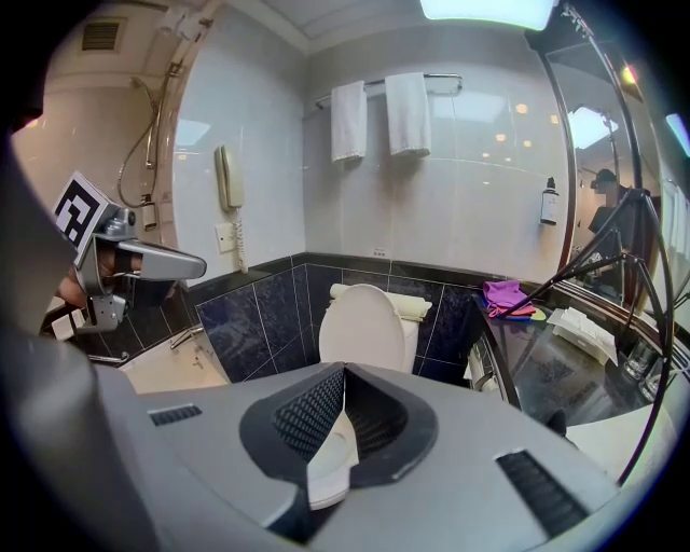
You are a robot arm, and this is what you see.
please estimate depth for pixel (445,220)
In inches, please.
20.7
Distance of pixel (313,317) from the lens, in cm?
101.0
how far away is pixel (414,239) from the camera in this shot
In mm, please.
601
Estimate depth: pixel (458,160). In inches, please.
16.9
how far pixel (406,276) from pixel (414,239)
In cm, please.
15.5
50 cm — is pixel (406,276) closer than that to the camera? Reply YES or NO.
NO
